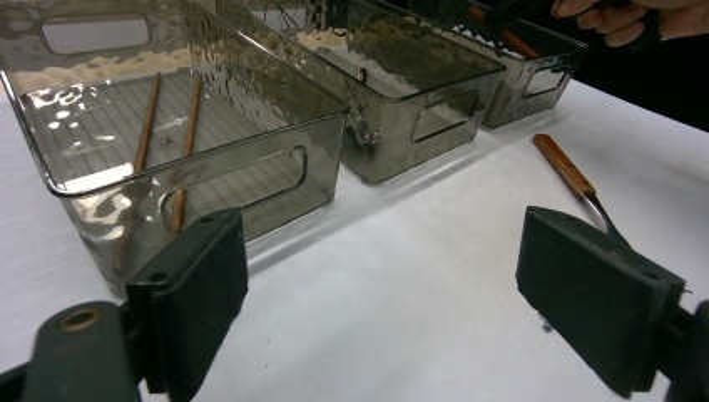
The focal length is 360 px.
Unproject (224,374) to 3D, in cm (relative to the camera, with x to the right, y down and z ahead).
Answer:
(-6.1, 8.1, 17.0)

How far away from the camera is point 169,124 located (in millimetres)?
312

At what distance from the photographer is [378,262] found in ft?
0.771

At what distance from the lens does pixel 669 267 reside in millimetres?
268

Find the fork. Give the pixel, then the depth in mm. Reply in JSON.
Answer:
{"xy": [567, 171], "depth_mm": 333}

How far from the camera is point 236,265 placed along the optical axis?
8.9 centimetres

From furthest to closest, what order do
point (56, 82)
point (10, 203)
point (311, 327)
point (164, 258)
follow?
point (56, 82) > point (10, 203) > point (311, 327) > point (164, 258)

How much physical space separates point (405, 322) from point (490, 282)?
0.227ft

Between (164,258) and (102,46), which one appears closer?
(164,258)

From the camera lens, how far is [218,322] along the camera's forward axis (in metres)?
0.077

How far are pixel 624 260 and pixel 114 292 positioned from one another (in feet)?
0.703

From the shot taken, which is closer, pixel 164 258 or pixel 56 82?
pixel 164 258

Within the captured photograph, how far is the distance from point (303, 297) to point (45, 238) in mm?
155

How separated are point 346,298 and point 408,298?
3.7 cm

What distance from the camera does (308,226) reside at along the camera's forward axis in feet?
0.817

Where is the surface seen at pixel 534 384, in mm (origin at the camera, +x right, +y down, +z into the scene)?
(94, 95, 188)

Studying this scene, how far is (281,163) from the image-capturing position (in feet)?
0.961

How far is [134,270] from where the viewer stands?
0.593ft
